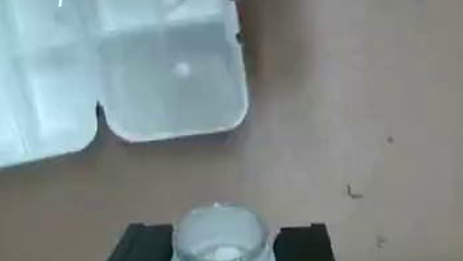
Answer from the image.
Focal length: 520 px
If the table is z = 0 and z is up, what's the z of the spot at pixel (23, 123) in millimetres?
~16 mm.

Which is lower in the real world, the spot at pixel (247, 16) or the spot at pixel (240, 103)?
The spot at pixel (247, 16).

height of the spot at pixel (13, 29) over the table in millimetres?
~15 mm.

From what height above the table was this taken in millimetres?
~274 mm.

